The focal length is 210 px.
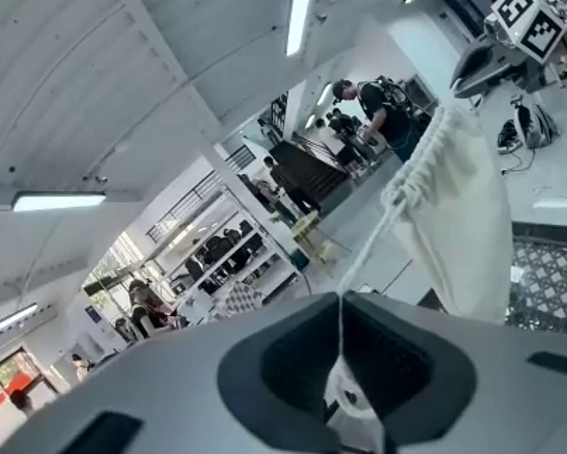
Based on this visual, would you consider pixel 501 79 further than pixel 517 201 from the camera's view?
No

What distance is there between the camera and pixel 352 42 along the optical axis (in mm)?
3174

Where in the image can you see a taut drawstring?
[366, 249]

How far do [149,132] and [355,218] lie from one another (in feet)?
11.233

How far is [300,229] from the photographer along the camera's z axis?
2.620m

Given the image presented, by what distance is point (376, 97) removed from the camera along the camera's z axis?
168.6 centimetres

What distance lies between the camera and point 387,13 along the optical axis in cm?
235.6

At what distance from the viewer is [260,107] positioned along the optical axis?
348.6 centimetres

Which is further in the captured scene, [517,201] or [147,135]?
[147,135]

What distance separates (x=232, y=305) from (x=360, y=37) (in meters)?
4.890

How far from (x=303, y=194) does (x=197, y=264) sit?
2609 mm

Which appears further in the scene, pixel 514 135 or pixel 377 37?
pixel 377 37

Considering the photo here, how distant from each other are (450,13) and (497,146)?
14.519 feet

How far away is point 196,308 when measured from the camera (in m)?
2.130

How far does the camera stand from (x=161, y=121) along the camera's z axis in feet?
8.066

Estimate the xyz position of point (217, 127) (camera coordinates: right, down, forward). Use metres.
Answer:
(-1.158, -1.604, 3.327)

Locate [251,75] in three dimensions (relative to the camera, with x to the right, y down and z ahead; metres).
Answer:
(-0.608, -2.277, 2.807)

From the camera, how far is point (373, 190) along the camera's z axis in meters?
3.930
